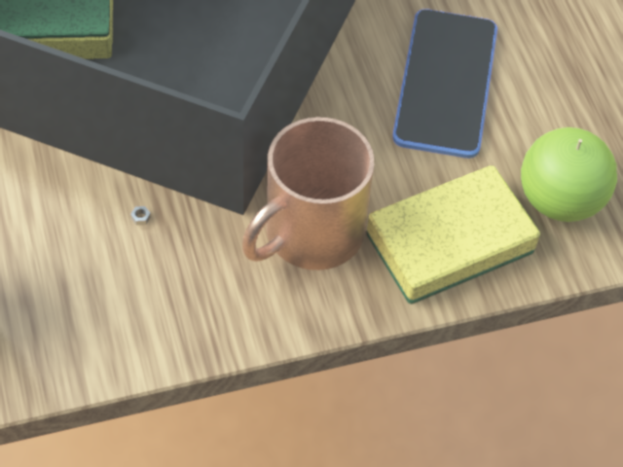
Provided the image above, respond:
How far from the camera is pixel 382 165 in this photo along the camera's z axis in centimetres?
111.2

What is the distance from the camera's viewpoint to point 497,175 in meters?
1.078

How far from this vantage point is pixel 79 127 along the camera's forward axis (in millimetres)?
1071

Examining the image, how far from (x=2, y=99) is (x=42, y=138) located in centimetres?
4.5

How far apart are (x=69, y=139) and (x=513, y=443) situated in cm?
111.2

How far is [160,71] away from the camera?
1.151 m

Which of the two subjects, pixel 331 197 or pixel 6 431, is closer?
pixel 6 431

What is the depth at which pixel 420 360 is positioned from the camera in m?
2.089

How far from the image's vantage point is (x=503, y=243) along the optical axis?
41.10 inches

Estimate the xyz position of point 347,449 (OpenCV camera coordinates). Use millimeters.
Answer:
(51, 309, 2006)

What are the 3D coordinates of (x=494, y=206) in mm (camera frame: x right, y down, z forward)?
(138, -20, 1062)

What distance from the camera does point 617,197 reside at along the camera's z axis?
3.626 ft

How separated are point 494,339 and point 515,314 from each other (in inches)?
42.24

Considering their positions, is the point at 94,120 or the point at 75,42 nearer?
the point at 94,120

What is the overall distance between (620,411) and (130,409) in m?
1.207

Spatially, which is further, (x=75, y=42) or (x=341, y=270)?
(x=75, y=42)

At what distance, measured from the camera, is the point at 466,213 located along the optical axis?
41.63 inches
